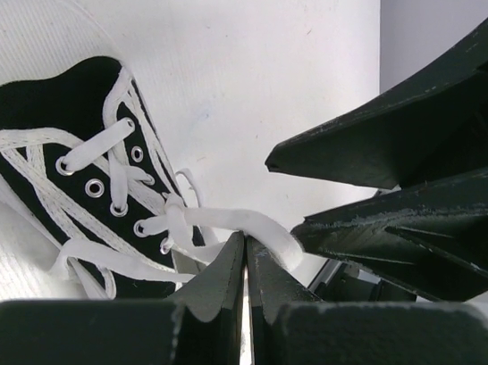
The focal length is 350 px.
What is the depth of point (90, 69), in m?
0.17
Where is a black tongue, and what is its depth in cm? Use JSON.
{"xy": [66, 101], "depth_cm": 16.0}
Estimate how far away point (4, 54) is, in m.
0.14
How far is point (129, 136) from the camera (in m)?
0.18
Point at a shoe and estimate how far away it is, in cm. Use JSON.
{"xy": [61, 141], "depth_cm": 15.4}
